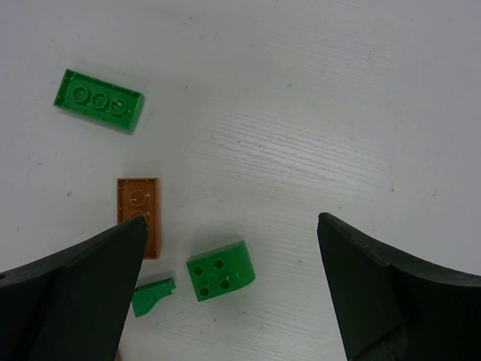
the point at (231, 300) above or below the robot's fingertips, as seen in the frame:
below
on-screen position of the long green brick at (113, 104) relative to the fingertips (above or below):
above
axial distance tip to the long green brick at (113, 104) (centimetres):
11.9
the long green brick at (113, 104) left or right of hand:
left
